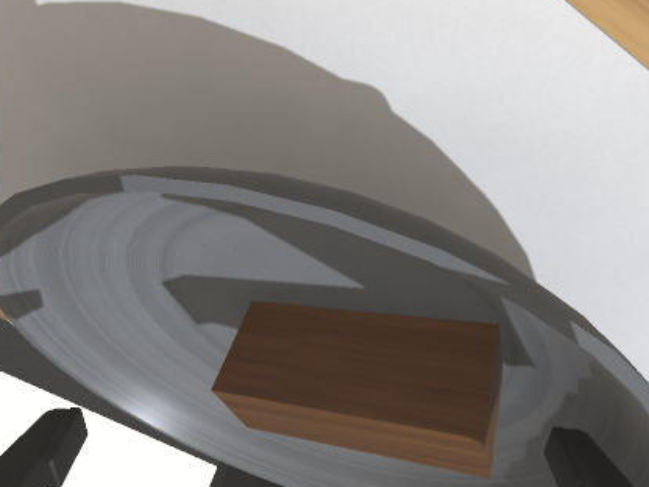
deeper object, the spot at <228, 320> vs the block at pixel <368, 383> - The spot at <228, 320>.
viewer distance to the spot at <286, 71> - 3.6 in.
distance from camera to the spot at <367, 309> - 5.3 in.
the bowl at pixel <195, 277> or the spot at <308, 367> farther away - The bowl at pixel <195, 277>.
